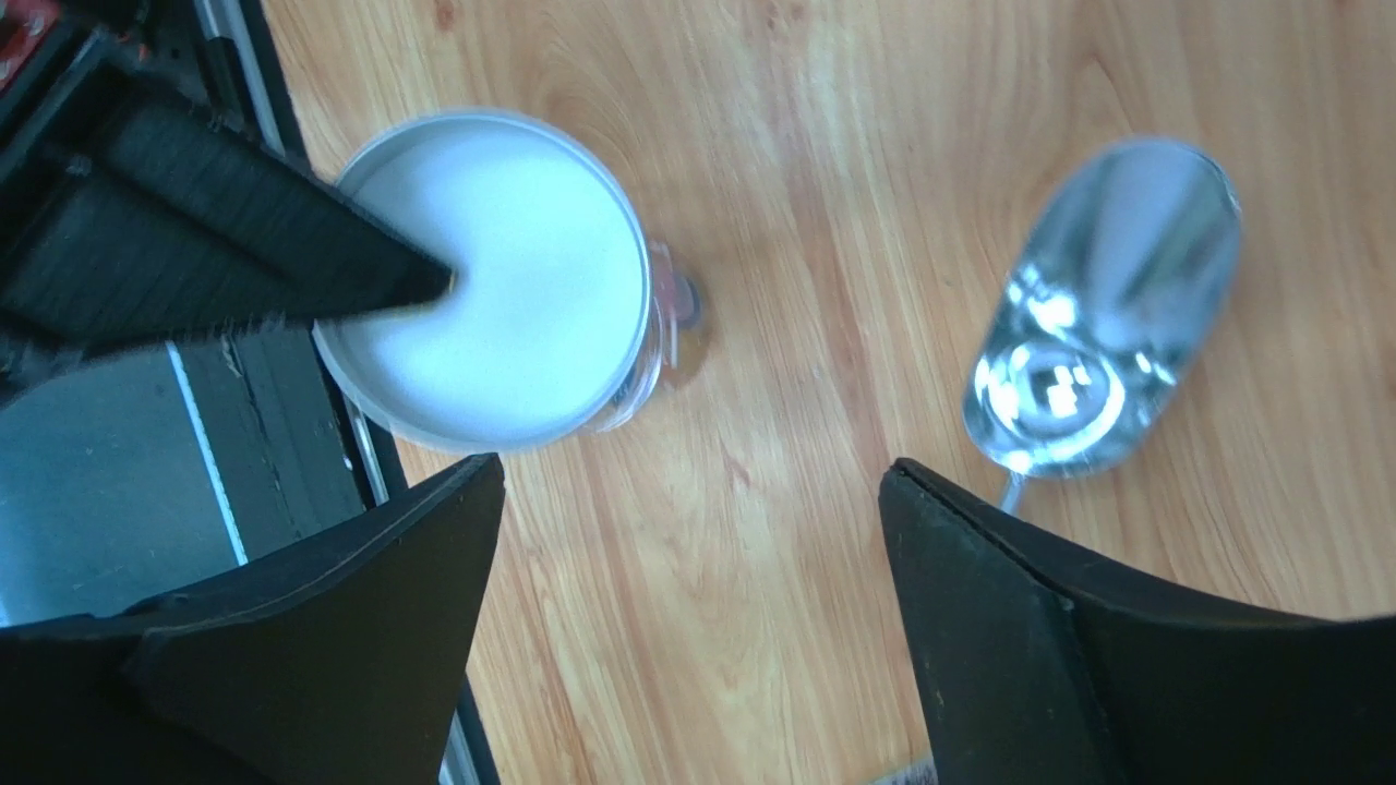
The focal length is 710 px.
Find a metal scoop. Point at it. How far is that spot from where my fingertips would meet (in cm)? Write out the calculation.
Where the fingertips would meet: at (685, 471), depth ≈ 14.9 cm
Metal scoop: at (1098, 311), depth ≈ 21.0 cm
Forward = object depth − fingertip depth = 21.0 − 14.9 = 6.1 cm
Right of the fingertips ≈ 12.4 cm
Down from the fingertips ≈ -4.1 cm
Total distance = √(forward² + right² + down²) = √(6.1² + 12.4² + (-4.1)²) = 14.4 cm
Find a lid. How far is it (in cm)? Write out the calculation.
Pixel: (491, 296)
Edge pixels: (347, 393), (622, 190)
Span in pixels = √((622 − 347)² + (393 − 190)²) = 342 px
True span ≈ 8.6 cm
Distance from the camera = focal length × true span ÷ span in pixels = 710 × 8.6 ÷ 342 = 17.9 cm
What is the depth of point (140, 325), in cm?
15.0
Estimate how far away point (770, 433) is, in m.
0.318
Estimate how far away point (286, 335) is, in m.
0.425
